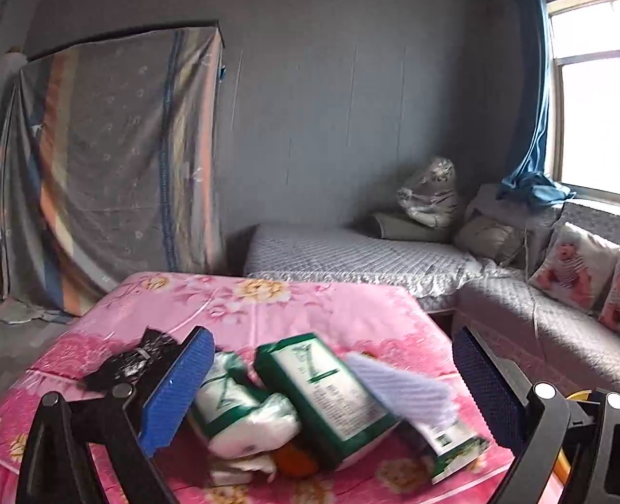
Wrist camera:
[request] Order the grey L-shaped sofa @ column 552, row 316 and the black wrapper @ column 138, row 359 by distance to the camera: which is closest?
[reply] I'd say the black wrapper.
[request] distance camera the pink floral cover @ column 287, row 306
[m]
[reply] It's 0.60 m away.
[request] Checking: how far is the cloth-covered wardrobe @ column 119, row 162 from my camera right now? [m]
[reply] 1.26 m or so.
[request] From this vantage point, how far off is pixel column 323, row 234? [m]
[reply] About 1.82 m.
[request] How far into the scene is pixel column 256, row 69, counting from the camera? [m]
[reply] I'd say 1.70 m.
[request] Can you tell if pixel column 121, row 360 is more than 0.14 m away from the camera?
[reply] yes
[request] Depth of pixel column 191, row 151 from the viewer? [m]
[reply] I'd say 1.32 m.
[request] I need to know which is nearer the camera, pixel column 304, row 216 or pixel column 475, row 235.
[reply] Should be pixel column 475, row 235.
